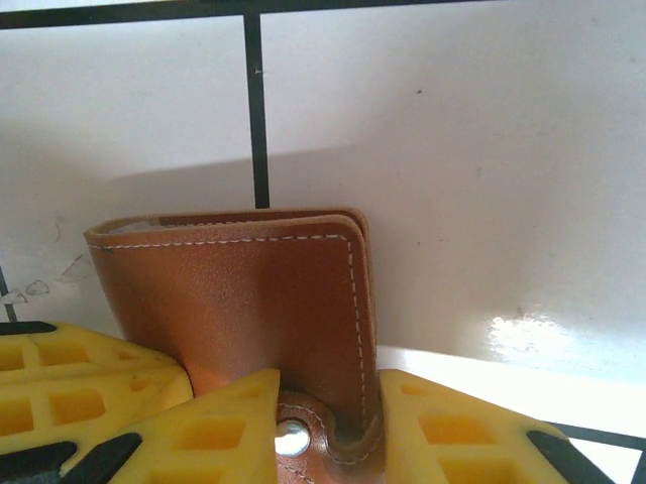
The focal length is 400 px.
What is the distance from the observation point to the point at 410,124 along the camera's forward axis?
3.40 inches

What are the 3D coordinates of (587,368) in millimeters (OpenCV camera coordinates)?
(64, 29, 95)

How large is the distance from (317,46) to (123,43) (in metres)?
0.049

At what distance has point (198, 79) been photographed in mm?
95

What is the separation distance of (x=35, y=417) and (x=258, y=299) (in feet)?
0.166

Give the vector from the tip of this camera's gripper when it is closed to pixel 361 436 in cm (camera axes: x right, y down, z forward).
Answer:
(0.7, 1.1, 0.3)

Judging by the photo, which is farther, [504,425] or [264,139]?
[264,139]

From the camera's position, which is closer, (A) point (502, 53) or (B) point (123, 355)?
(A) point (502, 53)

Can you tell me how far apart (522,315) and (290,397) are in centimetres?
5.9

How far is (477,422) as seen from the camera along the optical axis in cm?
6.9

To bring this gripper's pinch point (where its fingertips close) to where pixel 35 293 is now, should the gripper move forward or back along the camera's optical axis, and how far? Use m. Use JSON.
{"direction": "forward", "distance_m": 0.042}

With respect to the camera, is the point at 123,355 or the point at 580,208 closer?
the point at 580,208

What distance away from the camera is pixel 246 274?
87 millimetres

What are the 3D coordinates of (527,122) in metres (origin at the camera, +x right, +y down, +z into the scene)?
(0.042, -0.025, 0.080)

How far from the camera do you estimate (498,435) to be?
0.064 m

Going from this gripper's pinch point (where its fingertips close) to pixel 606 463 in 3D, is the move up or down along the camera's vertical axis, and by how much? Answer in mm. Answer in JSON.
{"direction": "down", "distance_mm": 22}

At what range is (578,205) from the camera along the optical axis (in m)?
0.083

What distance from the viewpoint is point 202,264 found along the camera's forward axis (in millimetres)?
89

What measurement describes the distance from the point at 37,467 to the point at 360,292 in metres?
0.067

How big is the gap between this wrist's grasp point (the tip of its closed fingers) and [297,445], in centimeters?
1.5

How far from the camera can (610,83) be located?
0.075 metres

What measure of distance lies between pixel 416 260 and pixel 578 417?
58mm

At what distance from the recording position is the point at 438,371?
10.5cm

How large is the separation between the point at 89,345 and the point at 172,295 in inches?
1.23

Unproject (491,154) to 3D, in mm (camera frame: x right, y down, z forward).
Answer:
(36, -19, 84)

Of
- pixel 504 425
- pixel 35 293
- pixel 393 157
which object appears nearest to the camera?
pixel 504 425

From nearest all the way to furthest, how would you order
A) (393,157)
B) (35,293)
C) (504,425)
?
(504,425) → (393,157) → (35,293)
